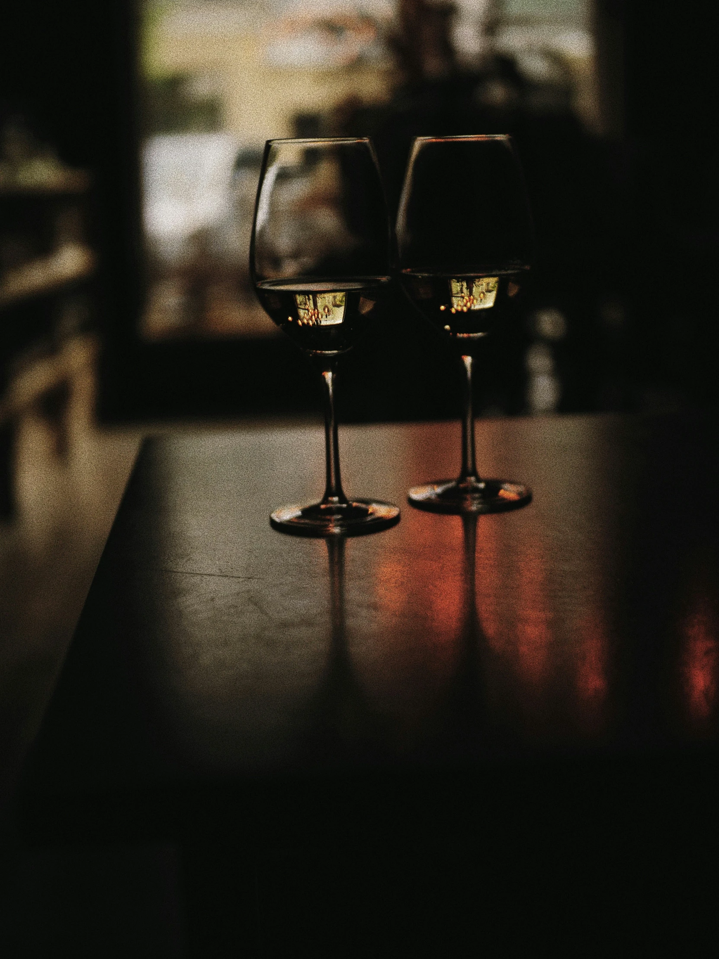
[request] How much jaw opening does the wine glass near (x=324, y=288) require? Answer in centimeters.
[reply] 7.1
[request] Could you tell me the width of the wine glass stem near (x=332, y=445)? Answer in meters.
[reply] 0.007
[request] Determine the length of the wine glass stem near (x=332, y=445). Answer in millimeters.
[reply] 77
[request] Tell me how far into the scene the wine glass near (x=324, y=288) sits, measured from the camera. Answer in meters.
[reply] 0.926
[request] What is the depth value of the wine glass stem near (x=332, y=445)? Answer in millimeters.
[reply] 968
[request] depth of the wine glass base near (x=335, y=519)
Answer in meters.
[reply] 0.957
